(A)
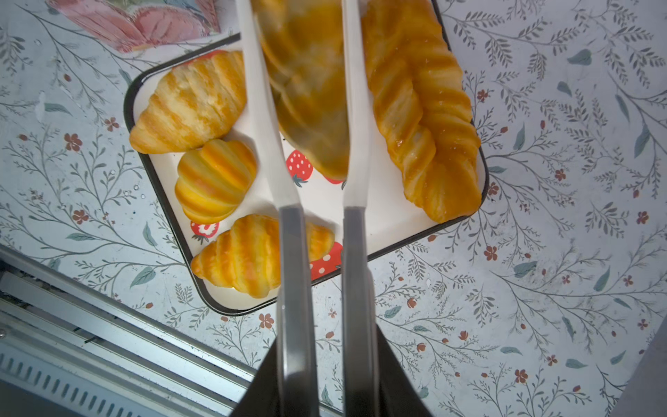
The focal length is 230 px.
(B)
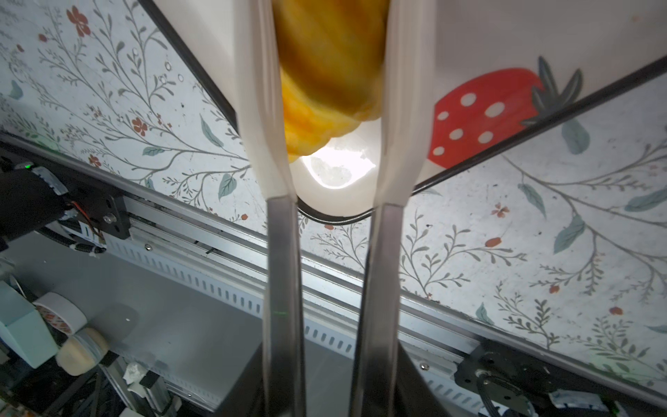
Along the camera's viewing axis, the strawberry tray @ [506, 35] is 119 mm out.
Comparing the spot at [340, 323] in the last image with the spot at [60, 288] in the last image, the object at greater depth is the spot at [60, 288] in the last image.
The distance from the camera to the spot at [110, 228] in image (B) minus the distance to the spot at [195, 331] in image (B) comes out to -87 mm.
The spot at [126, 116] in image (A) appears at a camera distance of 243 mm.
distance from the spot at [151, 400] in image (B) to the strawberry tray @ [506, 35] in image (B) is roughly 847 mm
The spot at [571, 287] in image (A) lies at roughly 303 mm from the camera.
